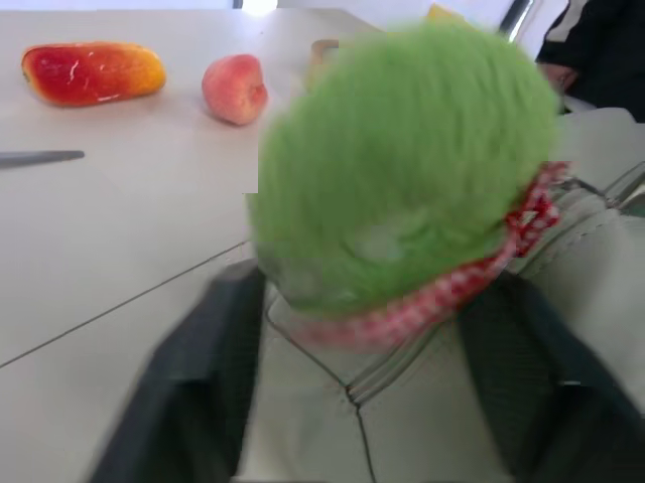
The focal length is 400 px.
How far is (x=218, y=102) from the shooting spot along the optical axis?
0.353m

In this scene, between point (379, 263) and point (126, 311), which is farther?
point (126, 311)

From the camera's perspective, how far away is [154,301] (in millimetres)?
229

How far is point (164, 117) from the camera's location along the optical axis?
35.9 centimetres

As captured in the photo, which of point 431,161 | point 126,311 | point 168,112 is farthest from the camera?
point 168,112

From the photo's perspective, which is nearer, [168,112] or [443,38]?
[443,38]

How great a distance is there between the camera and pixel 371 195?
71 millimetres

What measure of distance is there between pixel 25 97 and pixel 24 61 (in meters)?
0.040

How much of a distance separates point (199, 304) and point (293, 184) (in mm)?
30

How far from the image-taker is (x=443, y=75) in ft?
0.220

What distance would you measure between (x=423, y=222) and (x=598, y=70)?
102.1cm

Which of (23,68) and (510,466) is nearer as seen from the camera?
(510,466)

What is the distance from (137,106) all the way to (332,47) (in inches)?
9.08

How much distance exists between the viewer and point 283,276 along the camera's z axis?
0.081 m

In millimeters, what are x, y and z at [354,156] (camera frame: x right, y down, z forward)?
(5, -15, 69)

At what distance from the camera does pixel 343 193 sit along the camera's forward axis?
0.071 meters

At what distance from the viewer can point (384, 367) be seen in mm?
98

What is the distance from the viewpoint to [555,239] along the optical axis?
3.52 inches

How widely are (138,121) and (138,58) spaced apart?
0.055 metres

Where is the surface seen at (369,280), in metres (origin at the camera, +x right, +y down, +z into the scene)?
(0.009, 0.007, 0.077)

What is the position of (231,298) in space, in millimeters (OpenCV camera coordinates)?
(-17, 10, 76)

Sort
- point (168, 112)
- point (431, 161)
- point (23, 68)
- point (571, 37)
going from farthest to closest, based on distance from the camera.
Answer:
1. point (571, 37)
2. point (168, 112)
3. point (23, 68)
4. point (431, 161)
